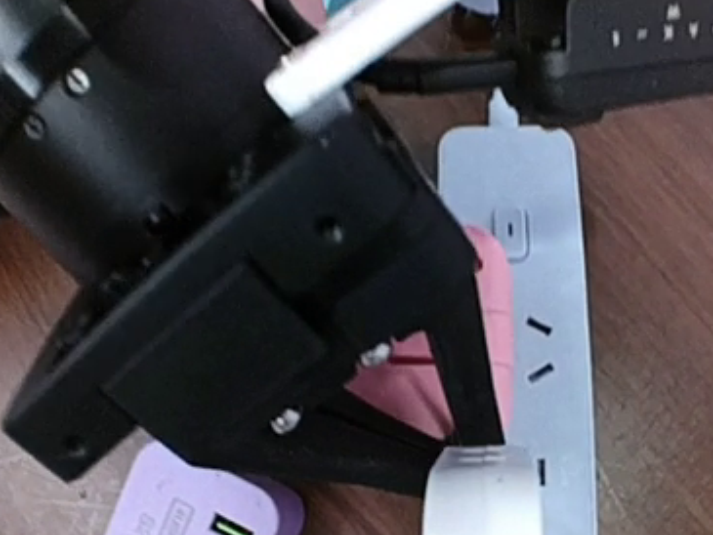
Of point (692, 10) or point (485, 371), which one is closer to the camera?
point (692, 10)

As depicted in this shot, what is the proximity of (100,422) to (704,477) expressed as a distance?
7.40 inches

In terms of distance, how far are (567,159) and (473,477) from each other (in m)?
0.14

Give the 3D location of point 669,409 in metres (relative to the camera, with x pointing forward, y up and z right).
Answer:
(0.198, -0.046, 0.102)

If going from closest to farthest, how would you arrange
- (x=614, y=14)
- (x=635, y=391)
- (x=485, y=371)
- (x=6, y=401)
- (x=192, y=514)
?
(x=614, y=14)
(x=485, y=371)
(x=192, y=514)
(x=635, y=391)
(x=6, y=401)

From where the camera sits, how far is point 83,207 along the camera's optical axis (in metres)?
0.09

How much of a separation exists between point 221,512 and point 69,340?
107 millimetres

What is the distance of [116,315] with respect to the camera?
3.07 inches

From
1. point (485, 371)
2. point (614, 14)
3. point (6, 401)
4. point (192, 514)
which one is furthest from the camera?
point (6, 401)

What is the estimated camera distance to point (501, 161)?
0.20 m

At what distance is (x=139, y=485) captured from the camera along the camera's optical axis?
18.2cm

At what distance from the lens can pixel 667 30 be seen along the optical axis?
100 millimetres

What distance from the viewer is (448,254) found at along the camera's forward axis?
8.4cm

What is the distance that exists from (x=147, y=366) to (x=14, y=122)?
0.04m

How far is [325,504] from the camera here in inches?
7.99

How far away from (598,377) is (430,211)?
0.15 metres

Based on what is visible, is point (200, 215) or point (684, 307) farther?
point (684, 307)

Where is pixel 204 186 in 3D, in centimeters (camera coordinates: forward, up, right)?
(9.4, 1.2, -2.2)

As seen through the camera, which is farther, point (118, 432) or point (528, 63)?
point (528, 63)

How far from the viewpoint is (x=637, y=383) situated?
0.20m

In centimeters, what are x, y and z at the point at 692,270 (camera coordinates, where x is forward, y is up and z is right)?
(21.2, 0.1, 11.7)

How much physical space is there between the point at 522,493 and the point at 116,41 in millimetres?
85

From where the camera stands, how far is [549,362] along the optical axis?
7.14 inches
